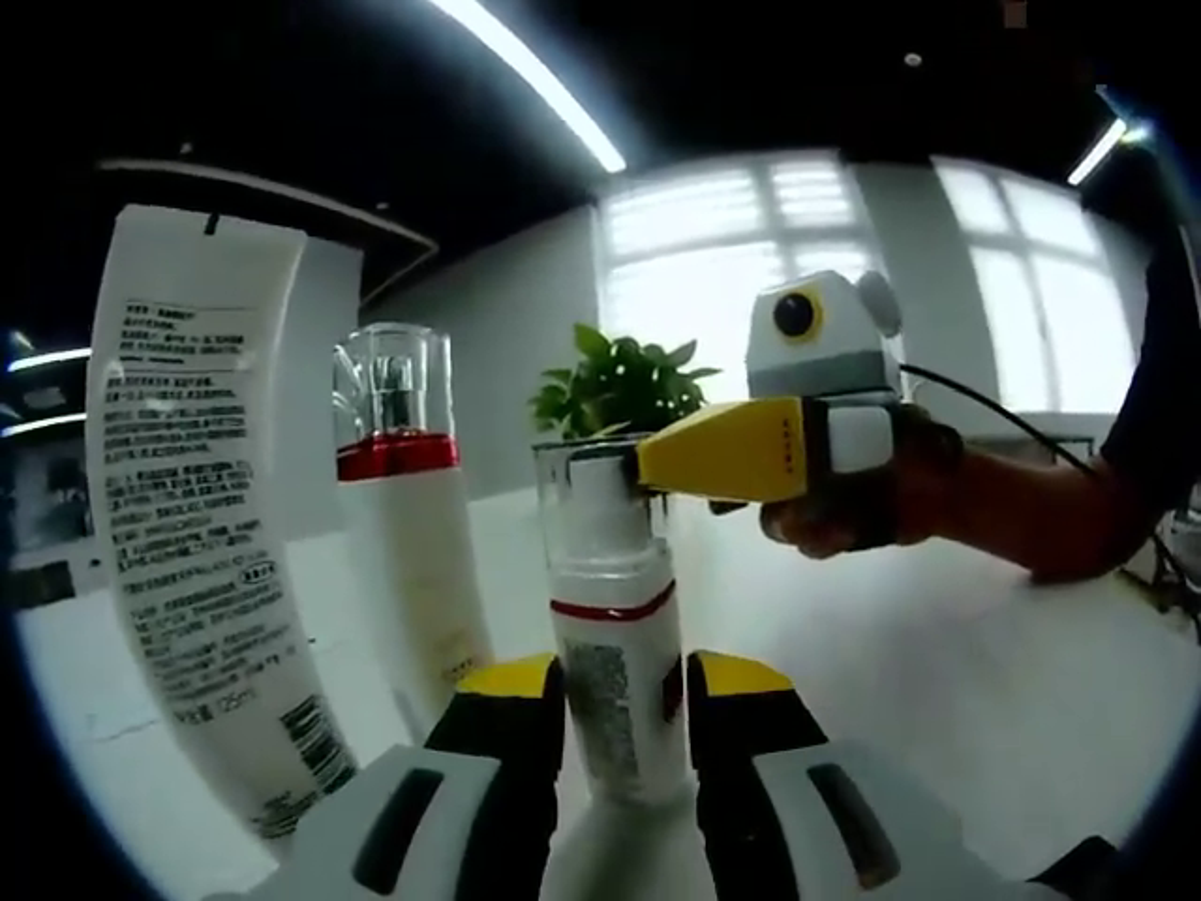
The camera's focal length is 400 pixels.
Does moving the green plant to where the white bottle at [402, 487] is mean moving it farther from the camera or closer to the camera?
=> closer
To reach the white bottle at [402, 487], does the green plant need to go left or right, judging by the image?
=> left
Direction check: does moving the small bottle at [614, 610] to the white bottle at [402, 487] mean going left or right in the image?
=> left
Would you say the small bottle at [614, 610] is wider than 50 mm?
=> no
From where the camera sits, is the green plant farther or closer than the small bottle at [614, 610]?
=> farther
To be placed on the small bottle at [614, 610], does the green plant have to go down or up in the frame?
=> down
